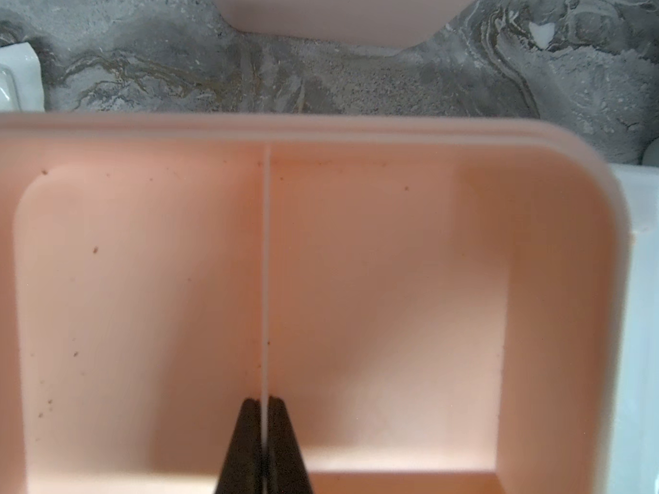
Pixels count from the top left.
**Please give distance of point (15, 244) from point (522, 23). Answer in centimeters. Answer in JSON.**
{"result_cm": 34.1}

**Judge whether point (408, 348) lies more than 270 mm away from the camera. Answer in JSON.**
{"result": false}

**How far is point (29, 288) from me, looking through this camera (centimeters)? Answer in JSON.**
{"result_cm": 8.8}

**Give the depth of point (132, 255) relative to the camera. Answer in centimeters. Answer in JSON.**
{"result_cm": 9.6}

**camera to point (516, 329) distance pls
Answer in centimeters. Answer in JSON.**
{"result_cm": 12.7}

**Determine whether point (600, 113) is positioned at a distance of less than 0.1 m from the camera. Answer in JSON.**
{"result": false}

